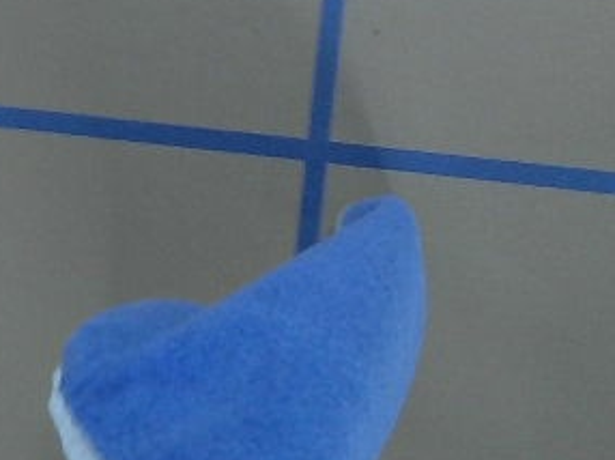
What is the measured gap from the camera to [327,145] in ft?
1.506

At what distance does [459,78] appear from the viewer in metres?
0.458

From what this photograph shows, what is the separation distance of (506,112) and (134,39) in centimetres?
17.2

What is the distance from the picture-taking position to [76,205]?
1.503 feet

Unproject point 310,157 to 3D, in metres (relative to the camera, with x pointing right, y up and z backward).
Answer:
(0.001, 0.033, -0.460)

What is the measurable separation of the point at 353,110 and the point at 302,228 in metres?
0.059

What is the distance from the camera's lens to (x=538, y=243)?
0.468 metres

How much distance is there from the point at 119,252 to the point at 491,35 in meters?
0.197

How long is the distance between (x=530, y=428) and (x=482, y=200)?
10.5 centimetres

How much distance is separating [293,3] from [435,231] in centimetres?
12.2

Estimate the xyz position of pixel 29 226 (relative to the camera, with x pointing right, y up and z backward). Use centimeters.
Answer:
(-13.0, 0.1, -45.9)

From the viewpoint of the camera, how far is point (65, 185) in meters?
0.457

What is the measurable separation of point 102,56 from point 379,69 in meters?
0.128

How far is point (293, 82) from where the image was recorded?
45.5 centimetres

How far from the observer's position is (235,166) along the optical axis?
45.9 centimetres

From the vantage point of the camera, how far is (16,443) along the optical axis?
0.471m

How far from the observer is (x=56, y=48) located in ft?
1.472

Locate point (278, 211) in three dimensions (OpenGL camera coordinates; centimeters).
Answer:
(-1.3, 0.8, -46.2)
